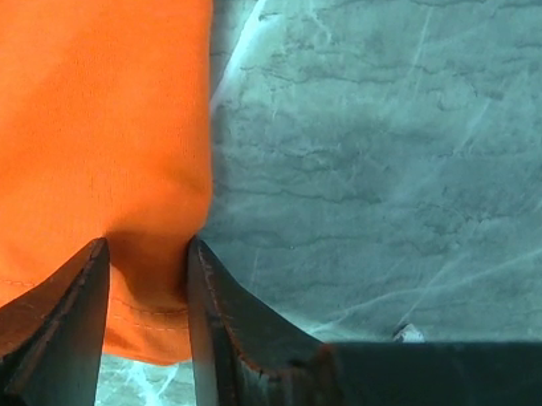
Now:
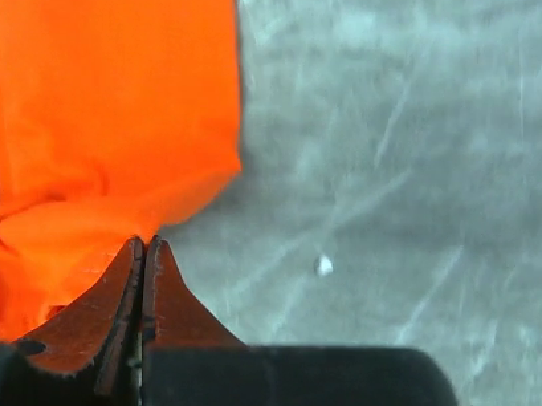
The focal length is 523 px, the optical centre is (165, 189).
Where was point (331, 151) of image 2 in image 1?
[459, 177]
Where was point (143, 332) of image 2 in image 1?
on the gripper
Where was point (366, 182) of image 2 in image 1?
[513, 232]
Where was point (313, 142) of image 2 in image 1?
[427, 158]
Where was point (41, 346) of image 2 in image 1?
on the gripper
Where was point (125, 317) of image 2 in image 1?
on the gripper
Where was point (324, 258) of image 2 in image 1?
[412, 329]
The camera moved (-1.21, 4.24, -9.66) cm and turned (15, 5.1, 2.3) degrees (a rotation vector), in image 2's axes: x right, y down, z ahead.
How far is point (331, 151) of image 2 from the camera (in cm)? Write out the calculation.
In image 1: (459, 177)
Lens distortion: small
Without the rotation = (459, 177) rotated by (-15, -5.1, -2.3) degrees = (409, 303)
Disparity in y = 303 − 151 = 152 px
Pixels from centre = 303 − 189 = 114 px
Depth = (focal length × move down − pixels from centre × move ahead) / disparity = (523 × 4.24 − 114 × (-9.66)) / 152 = (2217.52 − (-1101.24)) / 152 = 3318.76 / 152 = 21.8 cm
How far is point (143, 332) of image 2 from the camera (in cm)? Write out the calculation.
In image 1: it moves with the camera, so can't triangulate
Estimated depth ≈ 8.5 cm
